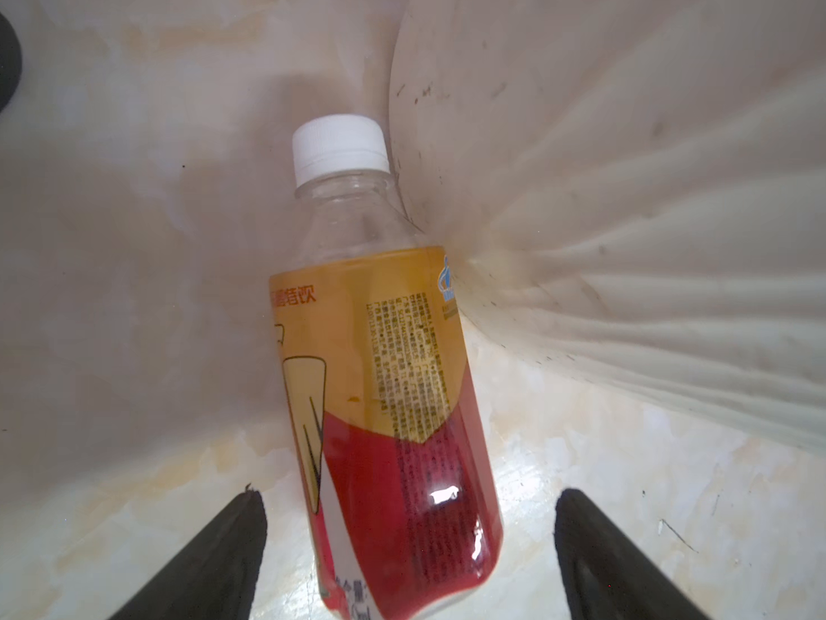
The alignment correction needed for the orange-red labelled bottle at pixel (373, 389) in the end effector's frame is 8 millimetres left and 27 millimetres up.
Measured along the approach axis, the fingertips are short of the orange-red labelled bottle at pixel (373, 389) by 14 millimetres.
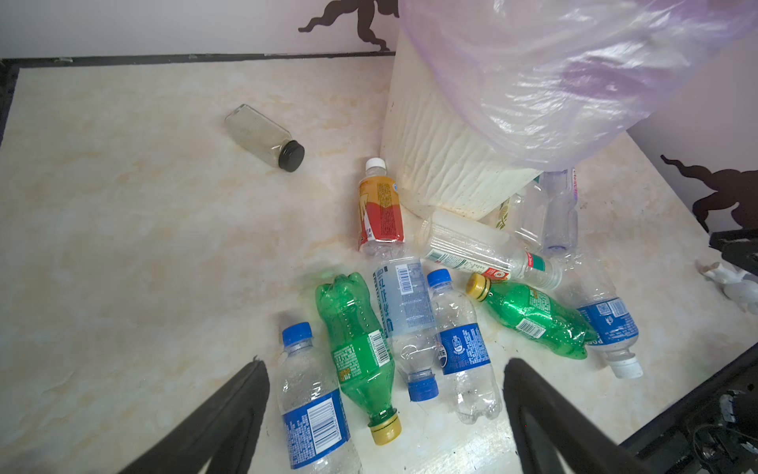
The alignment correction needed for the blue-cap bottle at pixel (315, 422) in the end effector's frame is 60 millimetres left and 162 millimetres down.
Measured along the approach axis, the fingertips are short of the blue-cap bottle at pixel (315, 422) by 74 millimetres.
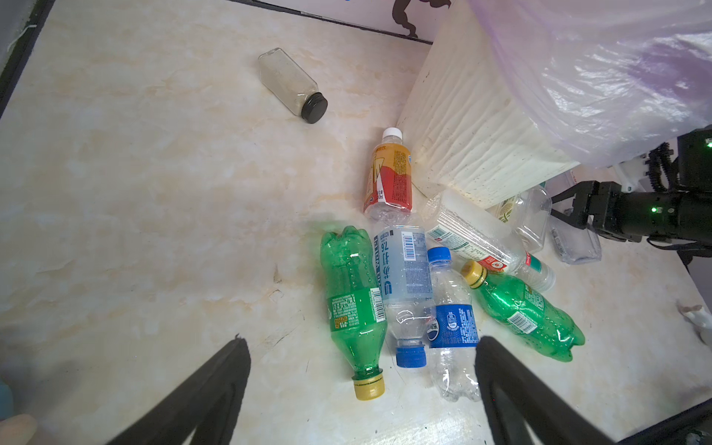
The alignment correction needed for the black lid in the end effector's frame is 63 millimetres left and 54 millimetres up.
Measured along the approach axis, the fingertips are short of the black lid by 321 millimetres.
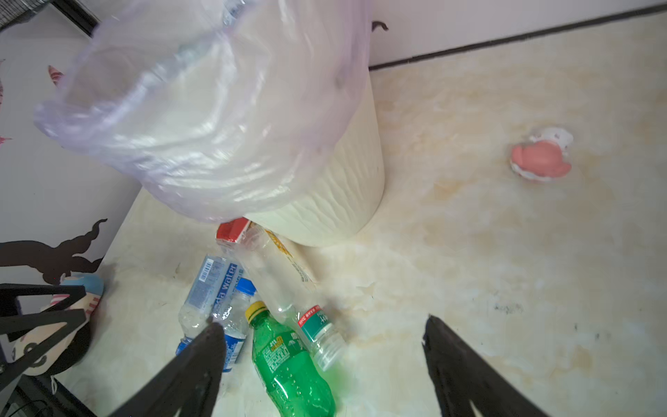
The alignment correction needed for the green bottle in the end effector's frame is 45 millimetres left and 198 millimetres down.
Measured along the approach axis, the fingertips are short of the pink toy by 219 millimetres.
